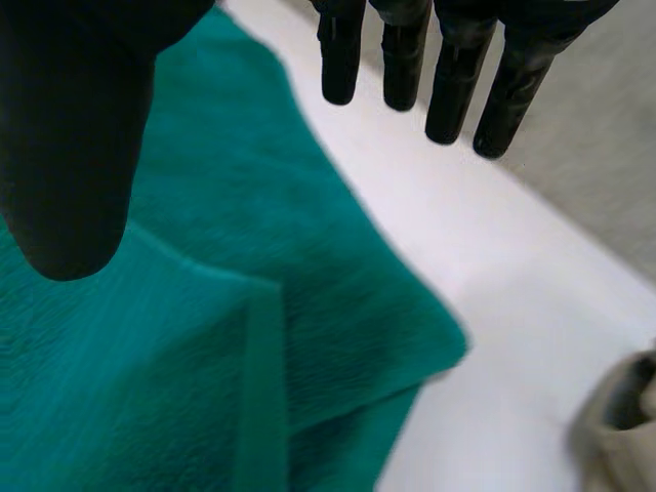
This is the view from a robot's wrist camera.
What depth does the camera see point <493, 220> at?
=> About 18.4 in
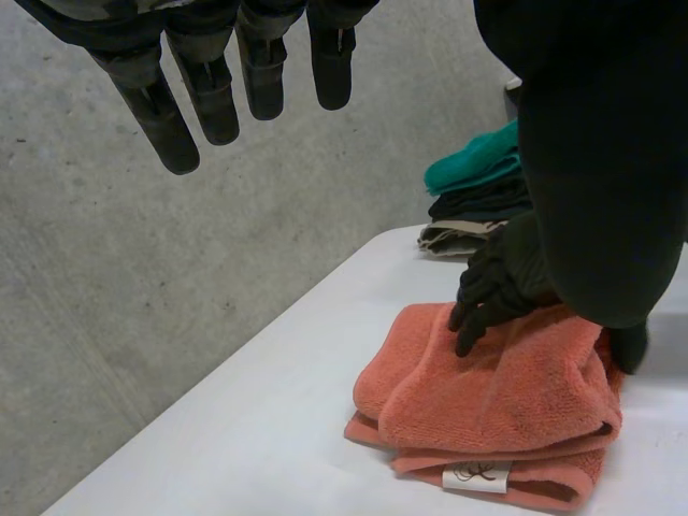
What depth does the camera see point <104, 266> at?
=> About 23.9 in
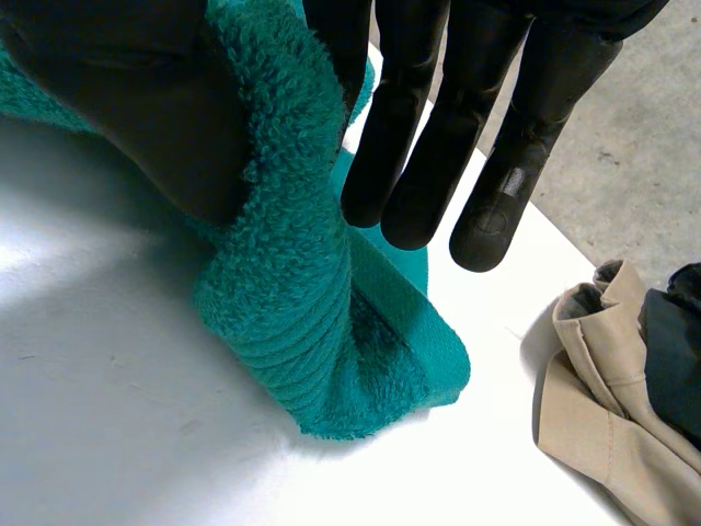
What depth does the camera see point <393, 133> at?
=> About 5.1 in
